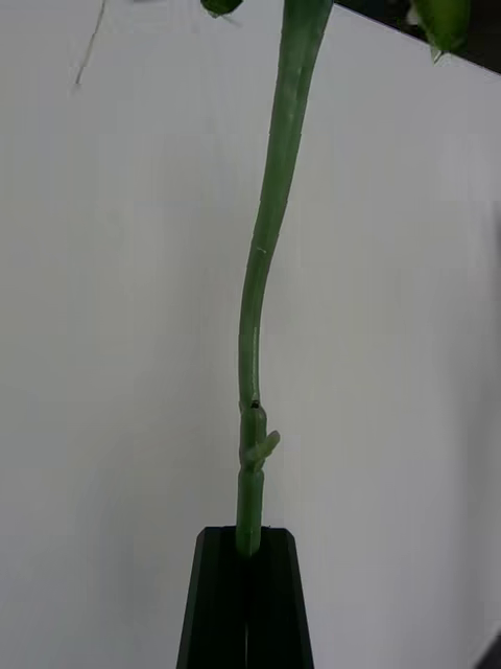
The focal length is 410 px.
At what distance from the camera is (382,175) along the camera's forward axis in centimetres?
40.7

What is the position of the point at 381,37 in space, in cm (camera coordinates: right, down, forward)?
(13.7, -30.8, 41.8)

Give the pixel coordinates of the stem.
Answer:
(260,260)

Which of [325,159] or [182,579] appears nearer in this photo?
[182,579]

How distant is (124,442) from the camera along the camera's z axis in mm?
246

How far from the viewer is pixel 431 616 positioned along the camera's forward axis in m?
0.419

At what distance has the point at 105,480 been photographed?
0.239 m

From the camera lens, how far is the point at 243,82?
31.2 centimetres

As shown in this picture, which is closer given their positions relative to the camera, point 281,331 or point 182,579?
point 182,579

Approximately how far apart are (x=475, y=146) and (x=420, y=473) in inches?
16.38

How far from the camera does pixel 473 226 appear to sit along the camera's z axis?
51.0 centimetres

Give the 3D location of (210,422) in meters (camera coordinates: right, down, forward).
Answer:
(-0.026, 0.060, 0.281)

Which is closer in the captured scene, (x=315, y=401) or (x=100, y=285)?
(x=100, y=285)

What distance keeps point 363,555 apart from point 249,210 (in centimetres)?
31.4

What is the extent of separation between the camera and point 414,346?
16.71 inches

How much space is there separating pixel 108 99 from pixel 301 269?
0.181 meters

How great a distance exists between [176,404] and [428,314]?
305 mm

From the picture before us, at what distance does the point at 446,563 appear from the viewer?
0.439 metres
